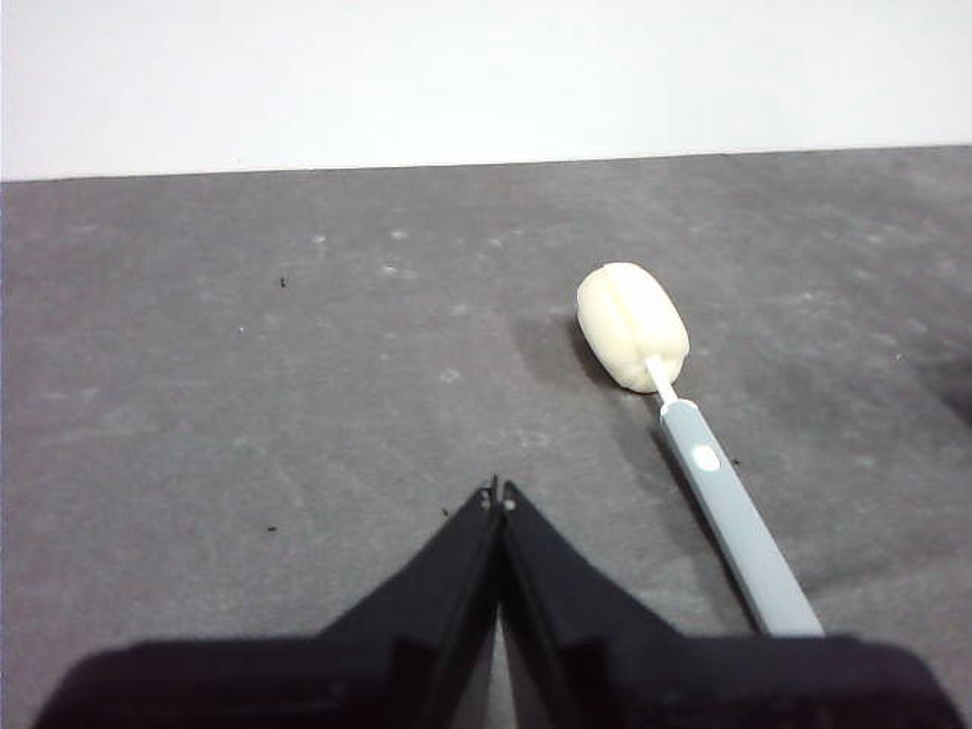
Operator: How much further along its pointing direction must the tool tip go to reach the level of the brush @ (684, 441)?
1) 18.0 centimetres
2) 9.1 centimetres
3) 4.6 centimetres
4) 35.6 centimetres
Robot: 1)
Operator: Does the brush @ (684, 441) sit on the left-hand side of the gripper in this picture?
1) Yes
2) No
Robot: 2)
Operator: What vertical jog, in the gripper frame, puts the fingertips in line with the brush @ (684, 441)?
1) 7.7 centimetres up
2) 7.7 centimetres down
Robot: 2)
